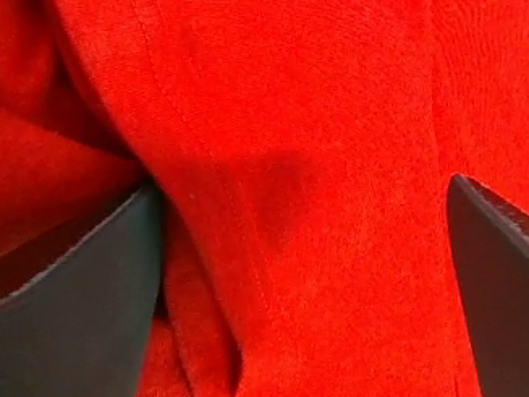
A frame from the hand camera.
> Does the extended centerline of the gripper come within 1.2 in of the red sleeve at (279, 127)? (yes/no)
Yes.
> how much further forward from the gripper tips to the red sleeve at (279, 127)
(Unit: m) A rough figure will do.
About 0.03 m along the axis.
